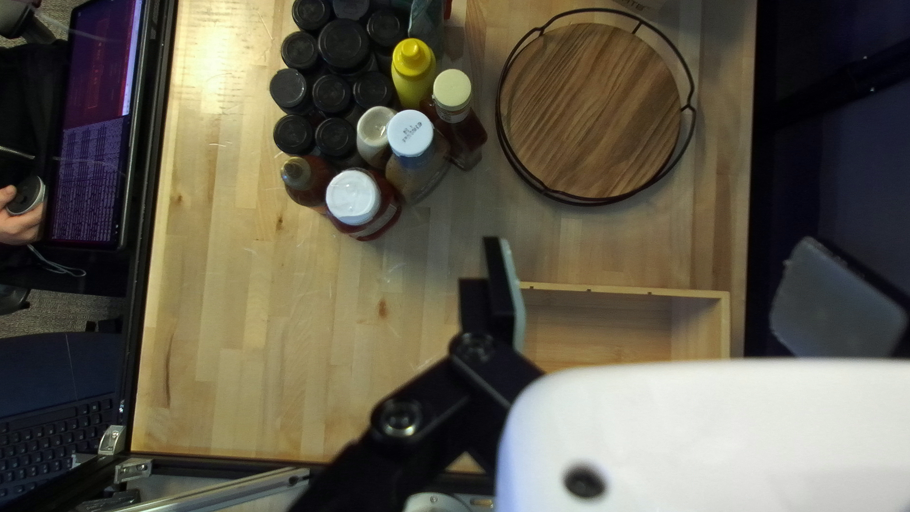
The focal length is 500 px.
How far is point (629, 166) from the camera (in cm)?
62.0
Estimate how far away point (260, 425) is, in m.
0.630
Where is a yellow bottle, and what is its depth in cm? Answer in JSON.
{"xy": [412, 56], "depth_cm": 49.9}
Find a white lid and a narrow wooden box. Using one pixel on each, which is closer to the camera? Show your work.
White lid: at (352, 192), depth ≈ 49.4 cm
Narrow wooden box: at (595, 324), depth ≈ 62.7 cm
Depths: 49.4 < 62.7
Closer to the camera: white lid
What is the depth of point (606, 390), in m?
0.088
